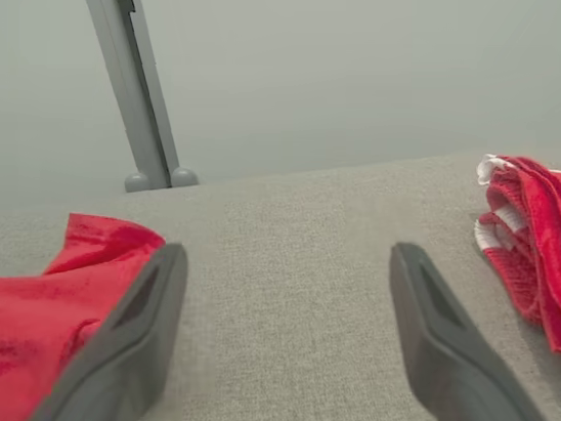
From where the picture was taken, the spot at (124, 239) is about 12 inches away.
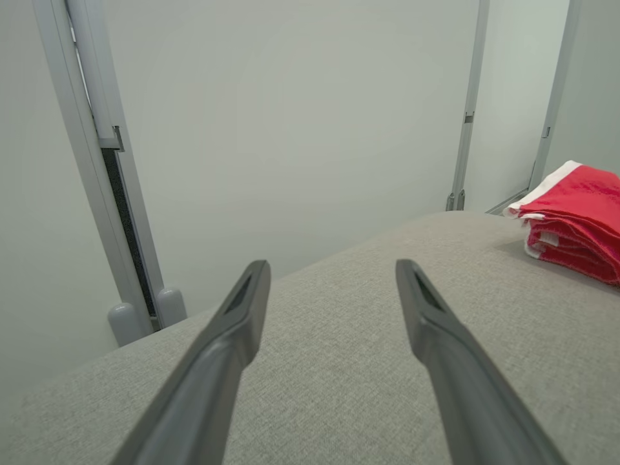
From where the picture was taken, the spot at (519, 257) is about 13 inches away.
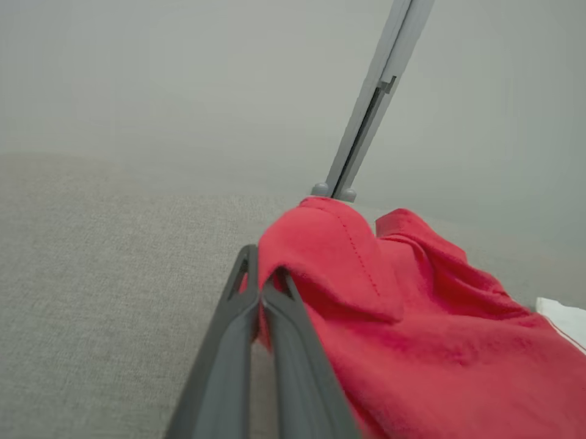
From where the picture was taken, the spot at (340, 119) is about 27 inches away.
